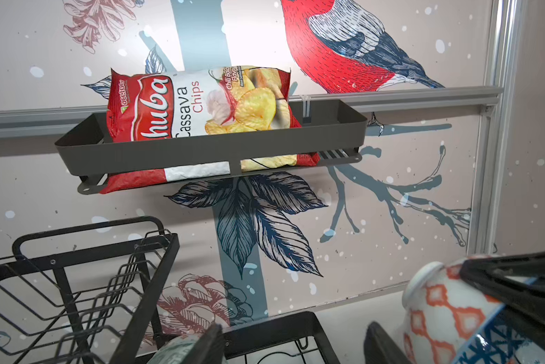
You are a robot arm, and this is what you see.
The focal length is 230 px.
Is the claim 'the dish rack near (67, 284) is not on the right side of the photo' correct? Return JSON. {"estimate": "yes"}
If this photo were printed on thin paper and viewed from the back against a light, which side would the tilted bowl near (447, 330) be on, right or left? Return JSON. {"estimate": "left"}
